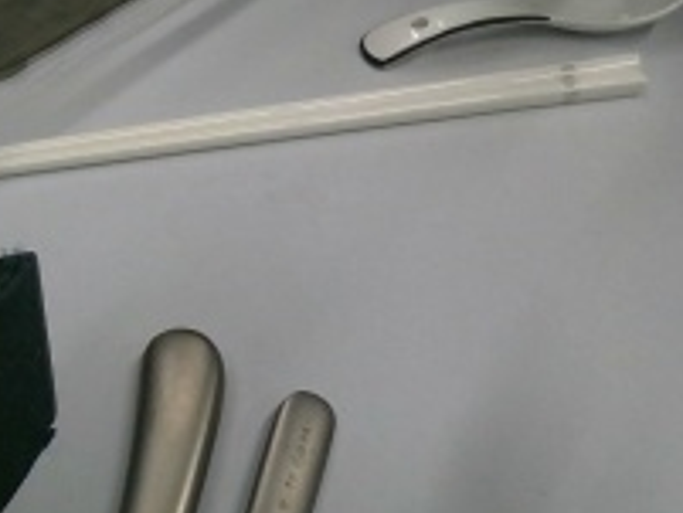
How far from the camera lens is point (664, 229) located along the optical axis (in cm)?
21.5

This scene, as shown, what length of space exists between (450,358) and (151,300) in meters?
0.074

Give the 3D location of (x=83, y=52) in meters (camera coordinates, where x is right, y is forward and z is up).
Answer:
(-0.084, 0.238, 0.066)

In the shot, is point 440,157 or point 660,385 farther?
point 440,157

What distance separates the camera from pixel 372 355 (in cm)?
17.7

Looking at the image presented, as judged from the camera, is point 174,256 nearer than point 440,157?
Yes

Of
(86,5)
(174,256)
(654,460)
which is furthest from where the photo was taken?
(86,5)

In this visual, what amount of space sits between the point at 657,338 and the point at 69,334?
14.5 centimetres

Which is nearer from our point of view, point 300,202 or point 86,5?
point 300,202

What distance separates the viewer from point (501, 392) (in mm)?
174

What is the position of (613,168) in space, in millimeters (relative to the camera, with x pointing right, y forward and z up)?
(85, 230, 28)

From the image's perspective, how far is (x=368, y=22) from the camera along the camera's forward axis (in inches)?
10.60

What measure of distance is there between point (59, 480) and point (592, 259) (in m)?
0.145

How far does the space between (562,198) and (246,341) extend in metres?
0.105

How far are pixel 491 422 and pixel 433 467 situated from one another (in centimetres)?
1.8

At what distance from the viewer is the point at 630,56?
0.269 m

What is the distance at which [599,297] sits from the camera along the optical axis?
7.71 inches

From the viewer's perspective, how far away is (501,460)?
0.534 ft

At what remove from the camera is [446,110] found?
0.239m

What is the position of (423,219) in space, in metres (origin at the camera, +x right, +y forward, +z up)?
(0.023, 0.207, 0.011)

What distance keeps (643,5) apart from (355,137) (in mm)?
133

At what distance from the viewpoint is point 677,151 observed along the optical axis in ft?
0.787

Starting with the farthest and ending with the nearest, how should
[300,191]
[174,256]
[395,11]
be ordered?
[395,11] → [300,191] → [174,256]
